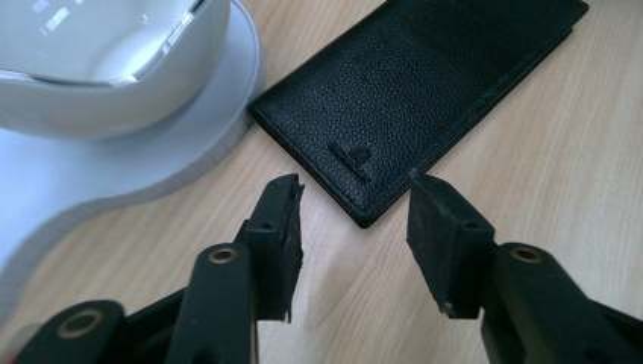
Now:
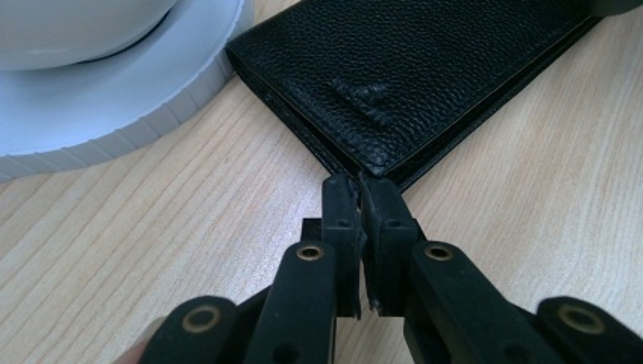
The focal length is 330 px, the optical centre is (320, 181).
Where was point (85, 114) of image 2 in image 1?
[148, 163]
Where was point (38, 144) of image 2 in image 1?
[117, 188]
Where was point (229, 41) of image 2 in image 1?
[251, 101]
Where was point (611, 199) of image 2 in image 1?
[551, 205]
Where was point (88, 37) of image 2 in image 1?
[154, 114]
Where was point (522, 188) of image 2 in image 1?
[481, 200]
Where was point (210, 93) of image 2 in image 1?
[237, 138]
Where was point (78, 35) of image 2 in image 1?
[148, 115]
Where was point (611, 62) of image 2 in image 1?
[555, 92]
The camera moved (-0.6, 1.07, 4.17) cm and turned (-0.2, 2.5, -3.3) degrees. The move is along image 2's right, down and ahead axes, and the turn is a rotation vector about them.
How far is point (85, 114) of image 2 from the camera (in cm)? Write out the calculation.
In image 1: (148, 163)
Lens distortion: small
Without the rotation = (148, 163) rotated by (0.2, -2.5, 3.3) degrees = (131, 151)
Disparity in x = 131 - 85 = 46 px
Pixels from centre = 131 - 320 = -189 px
Depth = (focal length × move right - pixels from centre × move ahead) / disparity = (330 × (-0.6) - (-189) × 4.17) / 46 = (-198 - (-788.13)) / 46 = 590.13 / 46 = 12.8 cm
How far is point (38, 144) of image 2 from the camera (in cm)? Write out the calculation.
In image 1: (117, 188)
Lens distortion: small
Without the rotation = (117, 188) rotated by (0.2, -2.5, 3.3) degrees = (97, 175)
Disparity in x = 97 - 38 = 59 px
Pixels from centre = 97 - 320 = -223 px
Depth = (focal length × move right - pixels from centre × move ahead) / disparity = (330 × (-0.6) - (-223) × 4.17) / 59 = (-198 - (-929.91)) / 59 = 731.91 / 59 = 12.4 cm
